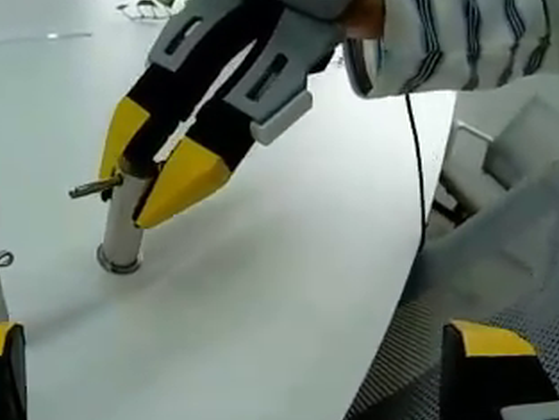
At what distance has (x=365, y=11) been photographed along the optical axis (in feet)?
0.625

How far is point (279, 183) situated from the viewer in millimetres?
357

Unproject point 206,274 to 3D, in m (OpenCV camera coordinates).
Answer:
(-0.045, 0.041, 0.235)

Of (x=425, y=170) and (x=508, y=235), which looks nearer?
(x=508, y=235)

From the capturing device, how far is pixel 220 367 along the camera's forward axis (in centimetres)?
18.7

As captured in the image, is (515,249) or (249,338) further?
(515,249)

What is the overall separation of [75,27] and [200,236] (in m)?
0.511

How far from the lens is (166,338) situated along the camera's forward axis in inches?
7.37

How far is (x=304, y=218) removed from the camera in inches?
12.79

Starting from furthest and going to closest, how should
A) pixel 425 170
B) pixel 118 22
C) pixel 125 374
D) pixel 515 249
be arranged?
pixel 118 22
pixel 425 170
pixel 515 249
pixel 125 374

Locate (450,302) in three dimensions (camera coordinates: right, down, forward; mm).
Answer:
(147, 81, 294)

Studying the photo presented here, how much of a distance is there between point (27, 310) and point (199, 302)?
0.098 meters

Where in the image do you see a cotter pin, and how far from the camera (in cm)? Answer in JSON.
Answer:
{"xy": [106, 188], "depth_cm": 16.0}

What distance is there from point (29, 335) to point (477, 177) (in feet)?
5.890

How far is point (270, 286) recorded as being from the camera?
0.814 ft

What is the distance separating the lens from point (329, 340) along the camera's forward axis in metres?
0.230

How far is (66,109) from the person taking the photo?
0.317 metres

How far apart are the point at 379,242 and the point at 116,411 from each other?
26.2 centimetres
